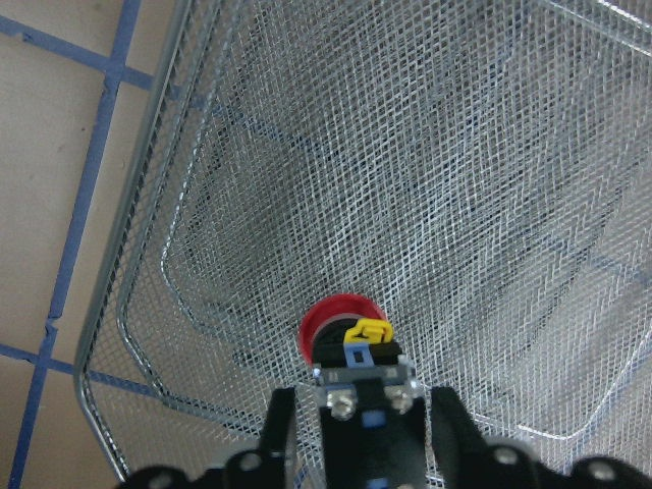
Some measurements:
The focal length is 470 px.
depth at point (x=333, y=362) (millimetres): 184
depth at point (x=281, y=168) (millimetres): 310
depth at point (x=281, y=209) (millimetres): 315
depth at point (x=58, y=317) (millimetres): 367
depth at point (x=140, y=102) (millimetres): 316
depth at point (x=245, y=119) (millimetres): 306
